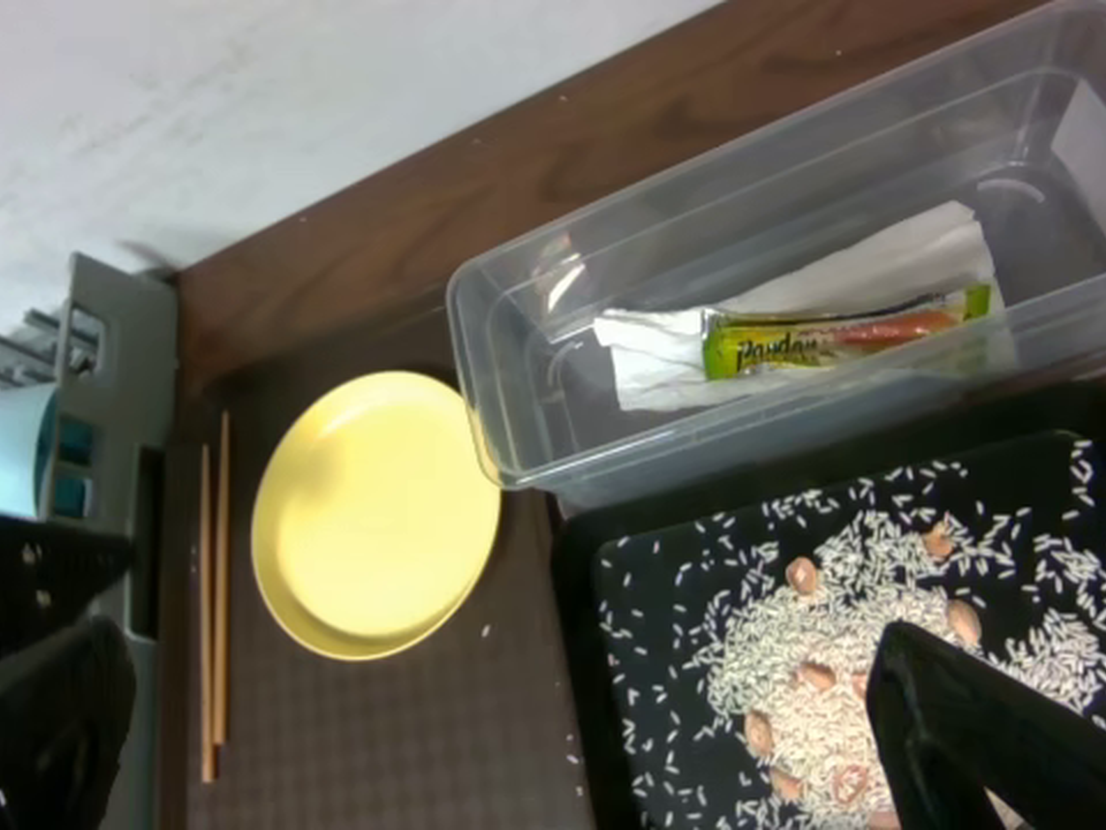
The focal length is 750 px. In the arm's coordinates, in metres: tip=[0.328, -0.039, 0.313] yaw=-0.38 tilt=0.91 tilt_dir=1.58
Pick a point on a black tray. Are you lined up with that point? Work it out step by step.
Black tray: at (1084, 411)
Spot straight below the gripper: (779, 712)
Offset right in the picture ≈ 0.149 m
Offset up in the picture ≈ 0.127 m
Picture right, in the arm's axes = (cos(yaw), sin(yaw)) = (cos(-0.38), sin(-0.38)) = (0.929, -0.371)
Picture up, in the arm's axes = (-sin(yaw), cos(yaw)) = (0.371, 0.929)
Move = offset right × picture right + offset up × picture up = 0.149 × (0.929, -0.371) + 0.127 × (0.371, 0.929) = (0.186, 0.063) m
Goal = tip + move = (0.328, -0.039) + (0.186, 0.063) = (0.514, 0.024) m
Length of the move = √(0.186² + 0.063²) = 0.196 m
Lined up (within 0.02 m)? 0.196 ≥ 0.02, so no
